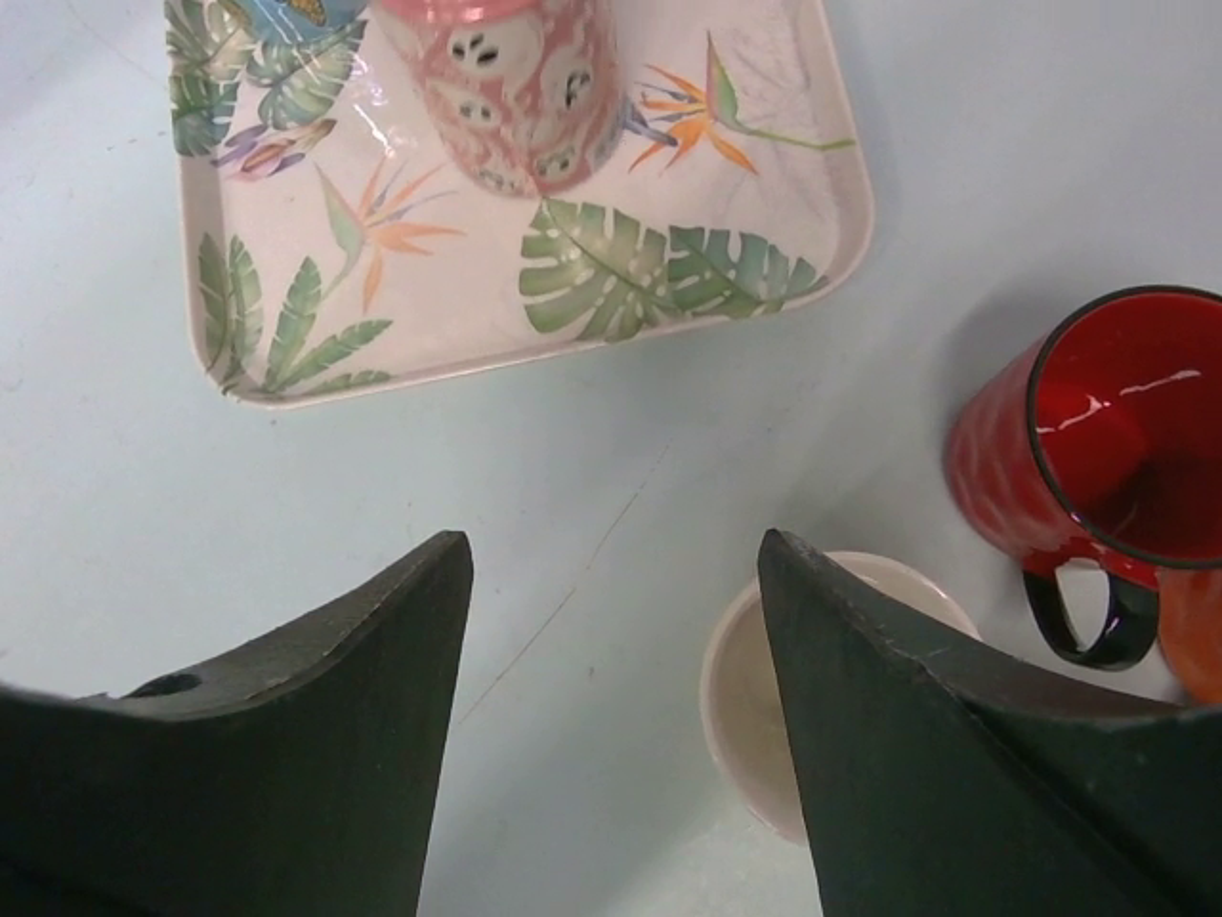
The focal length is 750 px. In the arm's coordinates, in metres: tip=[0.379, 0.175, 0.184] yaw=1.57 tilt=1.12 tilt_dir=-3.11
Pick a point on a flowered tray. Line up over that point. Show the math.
Flowered tray: pixel (354, 268)
Spot straight below the gripper: (645, 595)
Offset right in the picture ≈ -0.133 m
Offset up in the picture ≈ 0.149 m
Picture right, in the arm's axes = (cos(yaw), sin(yaw)) = (cos(1.57), sin(1.57)) = (0.001, 1.000)
Picture up, in the arm's axes = (-sin(yaw), cos(yaw)) = (-1.000, 0.001)
Move = offset right * picture right + offset up * picture up = -0.133 * (0.001, 1.000) + 0.149 * (-1.000, 0.001) = (-0.149, -0.133) m
New position = tip + move = (0.379, 0.175) + (-0.149, -0.133) = (0.230, 0.042) m
Length of the move = sqrt((-0.149)^2 + (-0.133)^2) = 0.200 m
Lined up before the move (within 0.02 m)? 0.200 >= 0.02, so no
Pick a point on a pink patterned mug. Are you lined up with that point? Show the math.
Pink patterned mug: pixel (516, 77)
Spot straight below the gripper: (645, 595)
Offset right in the picture ≈ -0.042 m
Offset up in the picture ≈ 0.180 m
Picture right, in the arm's axes = (cos(yaw), sin(yaw)) = (cos(1.57), sin(1.57)) = (0.001, 1.000)
Picture up, in the arm's axes = (-sin(yaw), cos(yaw)) = (-1.000, 0.001)
Move = offset right * picture right + offset up * picture up = -0.042 * (0.001, 1.000) + 0.180 * (-1.000, 0.001) = (-0.180, -0.042) m
New position = tip + move = (0.379, 0.175) + (-0.180, -0.042) = (0.199, 0.133) m
Length of the move = sqrt((-0.180)^2 + (-0.042)^2) = 0.185 m
Lined up (within 0.02 m)? 0.185 >= 0.02, so no
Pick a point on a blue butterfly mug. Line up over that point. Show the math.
Blue butterfly mug: pixel (273, 29)
Spot straight below the gripper: (645, 595)
Offset right in the picture ≈ -0.182 m
Offset up in the picture ≈ 0.277 m
Picture right, in the arm's axes = (cos(yaw), sin(yaw)) = (cos(1.57), sin(1.57)) = (0.001, 1.000)
Picture up, in the arm's axes = (-sin(yaw), cos(yaw)) = (-1.000, 0.001)
Move = offset right * picture right + offset up * picture up = -0.182 * (0.001, 1.000) + 0.277 * (-1.000, 0.001) = (-0.277, -0.182) m
New position = tip + move = (0.379, 0.175) + (-0.277, -0.182) = (0.102, -0.007) m
Length of the move = sqrt((-0.277)^2 + (-0.182)^2) = 0.331 m
Lined up before the move (within 0.02 m)? 0.331 >= 0.02, so no
